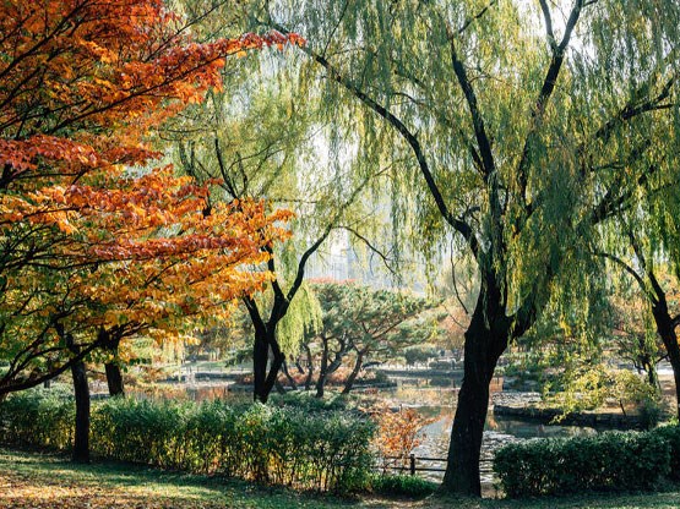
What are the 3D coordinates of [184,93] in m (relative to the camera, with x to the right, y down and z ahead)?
(-1.13, -1.17, 4.87)

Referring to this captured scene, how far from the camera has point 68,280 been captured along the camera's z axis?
589cm

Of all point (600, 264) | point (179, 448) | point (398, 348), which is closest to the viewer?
point (600, 264)

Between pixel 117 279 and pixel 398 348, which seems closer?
pixel 117 279

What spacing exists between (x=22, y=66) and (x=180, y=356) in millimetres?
18072

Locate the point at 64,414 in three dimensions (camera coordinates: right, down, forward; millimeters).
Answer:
(-6021, 3491, 14608)

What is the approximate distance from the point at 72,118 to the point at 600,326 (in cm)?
546

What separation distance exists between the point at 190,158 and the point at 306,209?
2.48 metres

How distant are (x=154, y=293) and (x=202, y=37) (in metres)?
5.97

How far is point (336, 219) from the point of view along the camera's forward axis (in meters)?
12.2

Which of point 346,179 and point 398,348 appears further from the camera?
point 398,348

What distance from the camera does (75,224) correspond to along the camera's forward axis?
4948 millimetres

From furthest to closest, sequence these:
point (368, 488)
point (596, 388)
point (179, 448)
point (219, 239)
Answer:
1. point (596, 388)
2. point (179, 448)
3. point (368, 488)
4. point (219, 239)

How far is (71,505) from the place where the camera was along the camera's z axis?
730cm

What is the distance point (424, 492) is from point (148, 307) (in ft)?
19.7

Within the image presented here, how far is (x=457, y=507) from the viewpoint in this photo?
27.6 feet

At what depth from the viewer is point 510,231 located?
750cm

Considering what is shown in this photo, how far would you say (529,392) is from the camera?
33871 millimetres

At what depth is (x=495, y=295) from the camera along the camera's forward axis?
27.8ft

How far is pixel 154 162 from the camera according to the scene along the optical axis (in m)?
12.9

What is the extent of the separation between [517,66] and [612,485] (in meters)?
5.87

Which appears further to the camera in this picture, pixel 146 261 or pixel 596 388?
pixel 596 388

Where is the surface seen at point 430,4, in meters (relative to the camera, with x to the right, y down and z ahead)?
(1.08, -2.97, 7.95)
